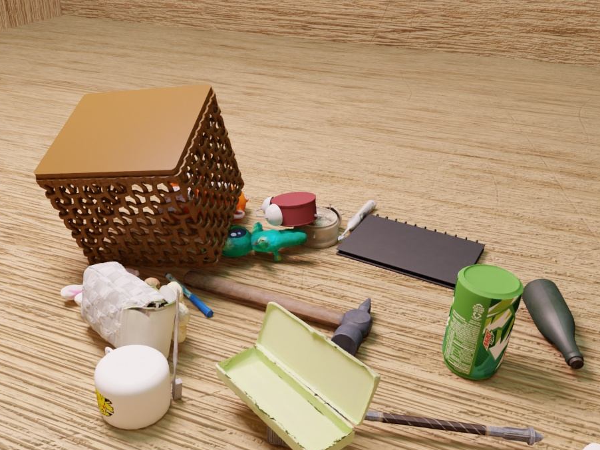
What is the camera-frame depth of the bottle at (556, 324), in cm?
90.6
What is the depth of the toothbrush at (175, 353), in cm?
75.5
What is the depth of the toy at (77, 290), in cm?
99.6
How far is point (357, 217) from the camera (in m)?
1.214
